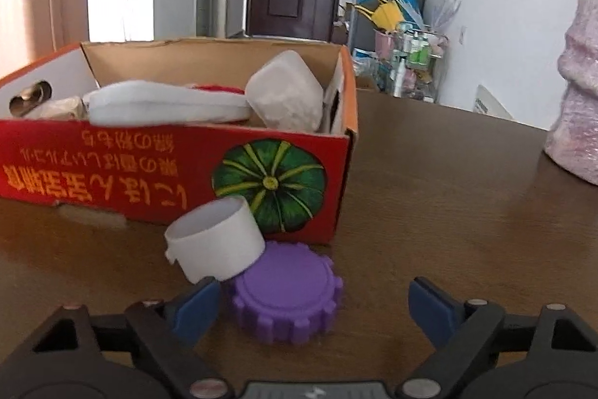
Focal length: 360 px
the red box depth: 0.18 m
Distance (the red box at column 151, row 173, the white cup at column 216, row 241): 0.06 m
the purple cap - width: 0.05 m
